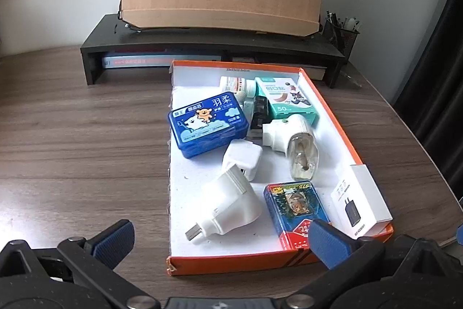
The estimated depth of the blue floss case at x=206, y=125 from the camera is 12.5 inches.
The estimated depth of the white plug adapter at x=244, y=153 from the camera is 12.3 inches.
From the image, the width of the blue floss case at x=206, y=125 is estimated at 3.4 inches.
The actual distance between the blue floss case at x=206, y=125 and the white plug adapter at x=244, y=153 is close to 2.2 inches.
